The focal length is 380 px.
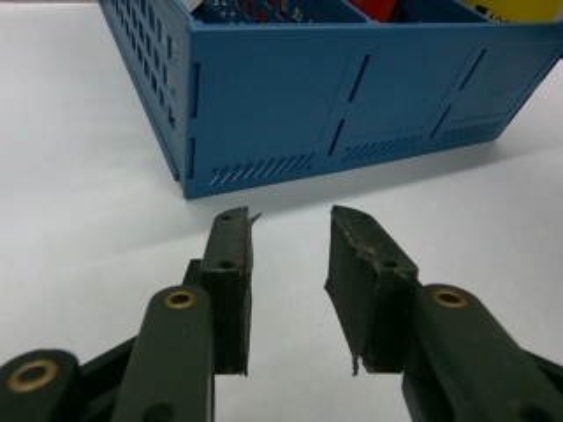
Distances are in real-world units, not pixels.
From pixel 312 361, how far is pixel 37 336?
0.106 metres

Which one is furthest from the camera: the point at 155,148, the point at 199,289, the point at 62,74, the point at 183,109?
the point at 62,74

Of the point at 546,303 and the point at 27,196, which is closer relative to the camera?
the point at 27,196

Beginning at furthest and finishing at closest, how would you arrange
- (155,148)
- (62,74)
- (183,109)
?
(62,74) > (155,148) > (183,109)

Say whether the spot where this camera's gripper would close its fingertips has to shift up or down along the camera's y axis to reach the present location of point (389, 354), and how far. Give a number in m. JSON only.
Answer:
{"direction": "down", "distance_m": 0.022}

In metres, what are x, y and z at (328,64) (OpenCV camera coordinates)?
(0.021, -0.066, 0.174)

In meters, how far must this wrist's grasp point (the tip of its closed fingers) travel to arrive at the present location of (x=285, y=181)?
0.114

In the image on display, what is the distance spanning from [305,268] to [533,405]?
13.9cm

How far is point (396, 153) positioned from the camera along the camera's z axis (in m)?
0.256

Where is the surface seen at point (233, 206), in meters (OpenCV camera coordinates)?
(-0.026, -0.002, 0.203)

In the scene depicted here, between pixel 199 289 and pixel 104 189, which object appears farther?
pixel 104 189

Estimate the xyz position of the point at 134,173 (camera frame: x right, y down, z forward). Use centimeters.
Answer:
(-8.1, -2.1, 20.5)

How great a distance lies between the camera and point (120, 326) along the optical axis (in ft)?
0.482

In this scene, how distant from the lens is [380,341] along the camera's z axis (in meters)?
0.079

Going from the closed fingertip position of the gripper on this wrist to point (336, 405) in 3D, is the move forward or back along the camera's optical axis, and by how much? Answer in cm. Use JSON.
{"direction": "forward", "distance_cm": 3.2}

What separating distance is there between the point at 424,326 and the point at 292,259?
0.123 metres

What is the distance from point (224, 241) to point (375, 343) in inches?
1.51

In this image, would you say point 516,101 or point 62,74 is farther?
point 516,101

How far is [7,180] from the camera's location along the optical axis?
0.602 ft

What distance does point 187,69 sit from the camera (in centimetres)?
14.6

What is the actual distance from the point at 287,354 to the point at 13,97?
0.224 metres

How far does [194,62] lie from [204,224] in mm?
79

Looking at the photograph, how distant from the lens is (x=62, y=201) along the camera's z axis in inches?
7.16

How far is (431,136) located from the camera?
0.852 ft

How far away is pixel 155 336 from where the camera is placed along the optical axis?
0.197 feet

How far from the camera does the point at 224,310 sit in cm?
7.5

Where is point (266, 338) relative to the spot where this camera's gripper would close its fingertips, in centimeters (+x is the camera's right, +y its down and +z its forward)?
(-0.9, 4.5, 4.4)
